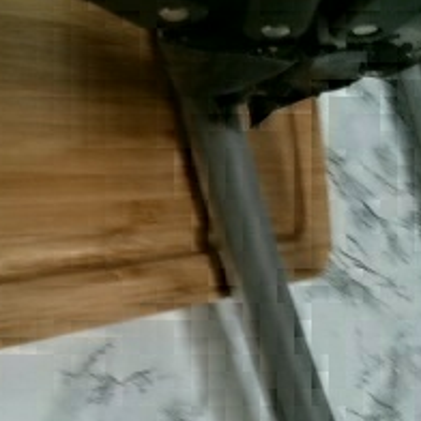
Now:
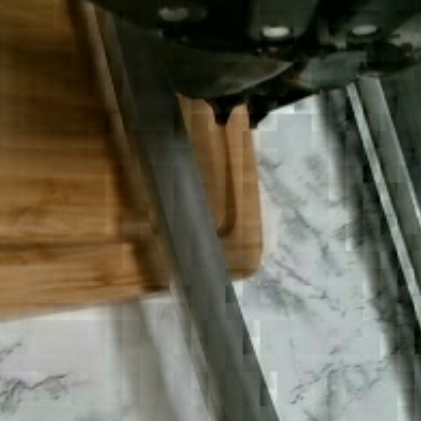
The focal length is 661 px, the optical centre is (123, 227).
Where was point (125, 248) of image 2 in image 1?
[203, 258]
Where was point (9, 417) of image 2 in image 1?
[104, 409]
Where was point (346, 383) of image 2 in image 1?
[411, 366]
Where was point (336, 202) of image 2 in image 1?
[404, 190]
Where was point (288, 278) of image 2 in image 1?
[356, 268]
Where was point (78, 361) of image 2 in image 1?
[161, 358]
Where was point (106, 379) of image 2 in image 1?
[185, 373]
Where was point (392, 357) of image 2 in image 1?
out of view
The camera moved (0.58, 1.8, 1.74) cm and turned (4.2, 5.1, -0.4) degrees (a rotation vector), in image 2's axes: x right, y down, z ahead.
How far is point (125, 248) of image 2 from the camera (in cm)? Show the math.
Same point in image 1: (203, 258)
Lens distortion: small
Corrected for the turn = (203, 258) rotated by (-4.2, -5.1, 0.4) degrees = (144, 307)
Parallax in y = 307 - 248 = 59 px
Pixels from centre = 307 - 227 = 80 px
Depth = (focal length * move down - pixels from centre * move ahead) / parallax = (661 * 1.8 - 80 * 1.74) / 59 = (1189.8 - 139.2) / 59 = 1050.6 / 59 = 17.8 cm
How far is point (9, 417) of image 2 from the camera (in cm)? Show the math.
Same point in image 1: (104, 409)
Lens distortion: small
Corrected for the turn = (104, 409) rotated by (-4.2, -5.1, 0.4) degrees = (42, 463)
Parallax in y = 463 - 417 = 46 px
Pixels from centre = 463 - 227 = 236 px
Depth = (focal length * move down - pixels from centre * move ahead) / parallax = (661 * 1.8 - 236 * 1.74) / 46 = (1189.8 - 410.64) / 46 = 779.16 / 46 = 16.9 cm
